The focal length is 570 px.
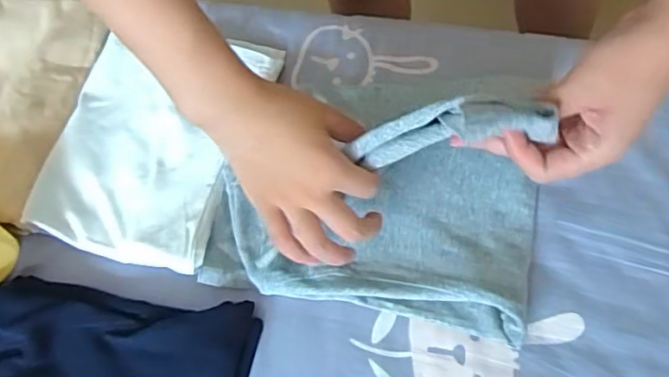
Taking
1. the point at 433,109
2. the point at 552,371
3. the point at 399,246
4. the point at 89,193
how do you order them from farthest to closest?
the point at 89,193
the point at 399,246
the point at 552,371
the point at 433,109

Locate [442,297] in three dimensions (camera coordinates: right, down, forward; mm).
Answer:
(79, 79, 416)

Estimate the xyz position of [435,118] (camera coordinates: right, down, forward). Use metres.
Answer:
(0.062, -0.043, 0.353)

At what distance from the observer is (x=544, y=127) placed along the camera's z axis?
1.019 feet

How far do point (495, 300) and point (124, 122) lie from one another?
0.348 meters

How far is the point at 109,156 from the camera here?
503mm

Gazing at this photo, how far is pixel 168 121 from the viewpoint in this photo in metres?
0.506

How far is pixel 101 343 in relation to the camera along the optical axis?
0.435 meters

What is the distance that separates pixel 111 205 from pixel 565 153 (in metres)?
0.358

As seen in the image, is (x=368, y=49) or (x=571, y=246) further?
(x=368, y=49)

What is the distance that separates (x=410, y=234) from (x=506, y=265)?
0.242ft

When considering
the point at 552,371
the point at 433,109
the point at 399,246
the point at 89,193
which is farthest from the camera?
the point at 89,193

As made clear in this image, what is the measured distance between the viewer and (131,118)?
513 millimetres

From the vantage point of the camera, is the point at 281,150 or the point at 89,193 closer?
the point at 281,150

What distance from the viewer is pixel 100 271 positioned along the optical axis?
0.469 metres

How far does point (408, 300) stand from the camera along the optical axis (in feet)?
1.401

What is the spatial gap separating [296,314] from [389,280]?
7.6cm

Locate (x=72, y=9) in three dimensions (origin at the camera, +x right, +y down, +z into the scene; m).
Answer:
(-0.253, -0.172, 0.552)

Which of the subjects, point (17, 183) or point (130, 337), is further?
point (17, 183)

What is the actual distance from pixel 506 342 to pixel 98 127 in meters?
0.384

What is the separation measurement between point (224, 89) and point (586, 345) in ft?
0.983

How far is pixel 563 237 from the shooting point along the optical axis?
426 mm

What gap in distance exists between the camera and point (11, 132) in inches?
19.57
